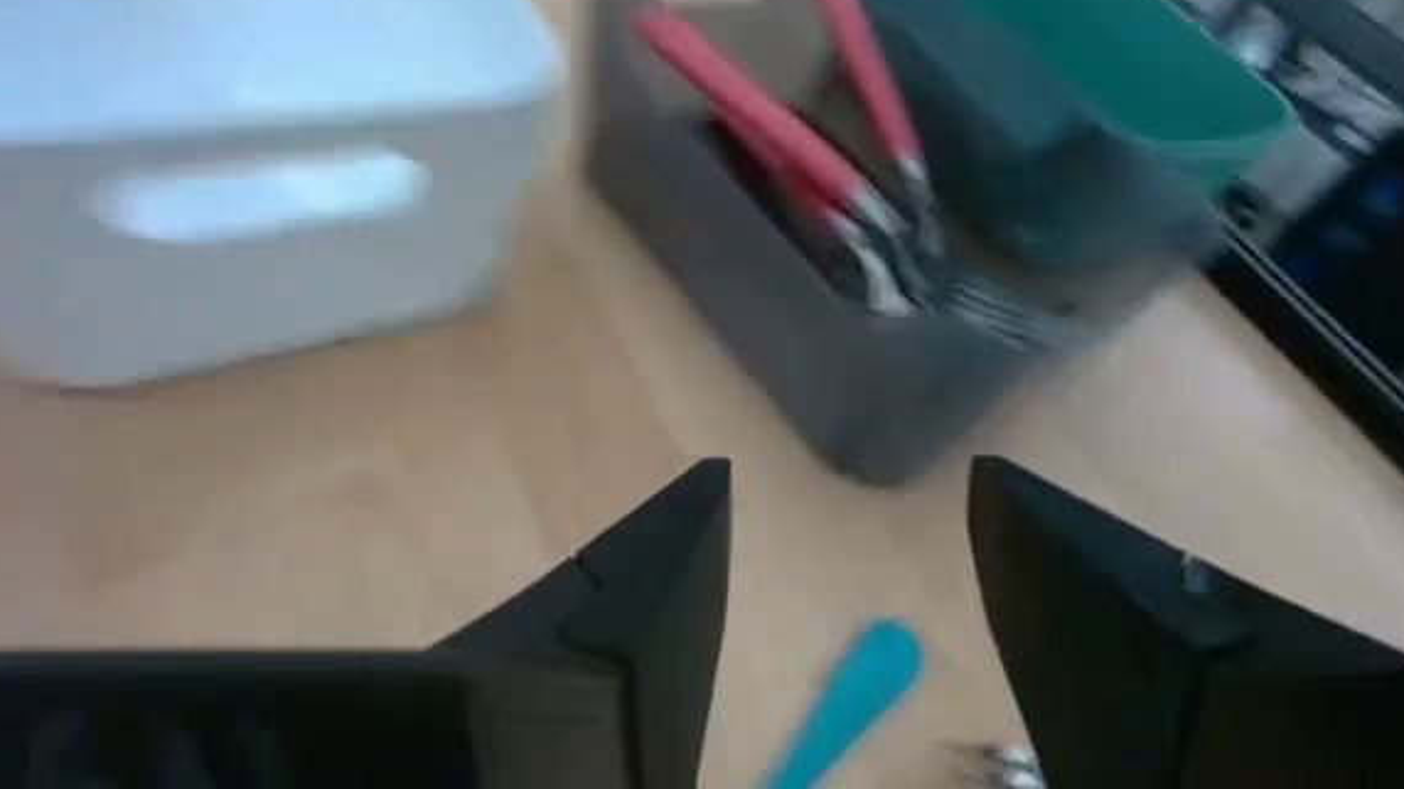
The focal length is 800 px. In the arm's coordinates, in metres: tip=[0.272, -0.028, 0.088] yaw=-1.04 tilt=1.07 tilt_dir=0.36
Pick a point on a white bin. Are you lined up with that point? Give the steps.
White bin: pixel (271, 65)
Where the gripper would land, going straight down: (681, 700)
Gap right in the image ≈ -0.157 m
Gap up in the image ≈ 0.191 m
Image right, in the arm's axes = (cos(yaw), sin(yaw)) = (cos(-1.04), sin(-1.04)) = (0.506, -0.862)
Image up, in the arm's axes = (-sin(yaw), cos(yaw)) = (0.862, 0.506)
Move = gap right × image right + gap up × image up = -0.157 × (0.506, -0.862) + 0.191 × (0.862, 0.506) = (0.085, 0.232) m
Target = tip + move = (0.272, -0.028) + (0.085, 0.232) = (0.357, 0.204) m
Length of the move = √(0.085² + 0.232²) = 0.247 m
Lined up (within 0.02 m)? 0.247 ≥ 0.02, so no
